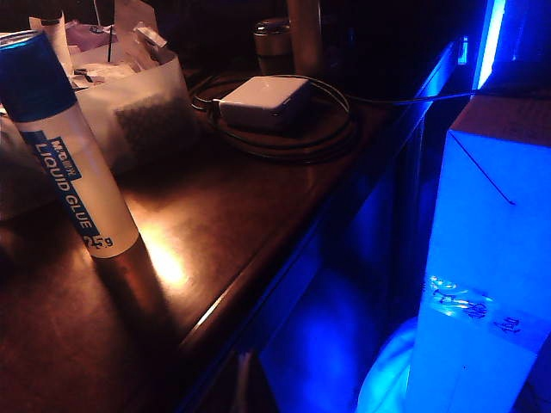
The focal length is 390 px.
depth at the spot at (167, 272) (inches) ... 10.5
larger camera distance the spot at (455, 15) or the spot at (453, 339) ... spot at (455, 15)
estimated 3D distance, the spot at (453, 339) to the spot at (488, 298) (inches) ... 3.2
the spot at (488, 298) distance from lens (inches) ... 14.7
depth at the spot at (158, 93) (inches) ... 14.6
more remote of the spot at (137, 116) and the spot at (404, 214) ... spot at (404, 214)
